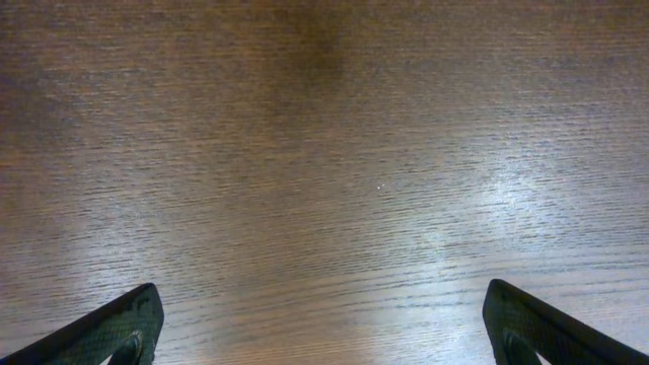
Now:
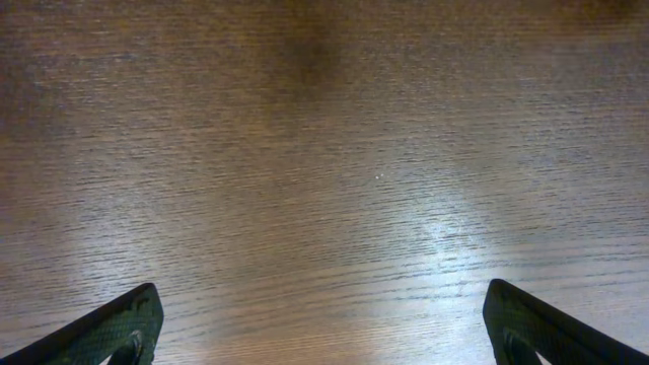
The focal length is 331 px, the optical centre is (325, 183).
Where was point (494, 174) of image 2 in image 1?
[493, 184]
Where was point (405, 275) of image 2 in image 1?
[406, 283]
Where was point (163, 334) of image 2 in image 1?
[166, 340]
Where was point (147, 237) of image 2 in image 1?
[152, 246]
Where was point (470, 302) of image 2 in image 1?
[470, 310]
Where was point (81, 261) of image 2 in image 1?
[87, 269]
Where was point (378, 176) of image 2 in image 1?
[380, 187]
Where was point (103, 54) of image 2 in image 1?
[113, 68]
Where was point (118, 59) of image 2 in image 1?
[127, 73]
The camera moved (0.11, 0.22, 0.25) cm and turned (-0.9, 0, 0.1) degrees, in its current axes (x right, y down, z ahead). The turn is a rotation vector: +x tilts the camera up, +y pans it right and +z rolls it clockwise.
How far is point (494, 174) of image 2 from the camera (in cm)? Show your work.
Same point in image 1: (493, 184)
Lens distortion: small
Without the rotation = (493, 184) rotated by (0.9, 0, -0.1) degrees = (493, 179)
Parallax in y = 179 - 174 = 5 px, too small to triangulate
Estimated depth: about 15.0 cm
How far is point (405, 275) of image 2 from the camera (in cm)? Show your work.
Same point in image 1: (406, 283)
Lens distortion: small
Without the rotation = (406, 283) rotated by (0.9, 0, -0.1) degrees = (406, 277)
Parallax in y = 277 - 275 = 2 px, too small to triangulate
Estimated depth: about 17.4 cm
